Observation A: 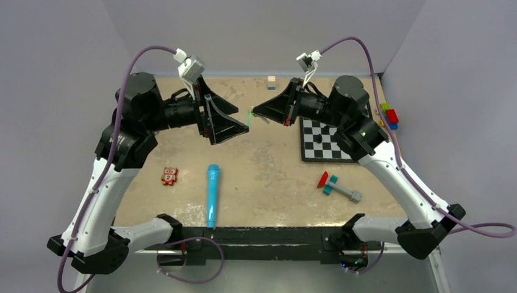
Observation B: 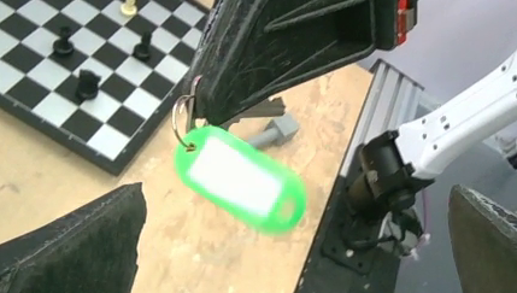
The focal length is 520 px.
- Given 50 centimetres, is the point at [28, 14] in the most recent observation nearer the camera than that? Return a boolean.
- False
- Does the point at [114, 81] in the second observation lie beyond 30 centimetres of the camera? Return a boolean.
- True
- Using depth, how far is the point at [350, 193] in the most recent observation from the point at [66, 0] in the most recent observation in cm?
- About 46.6 centimetres.
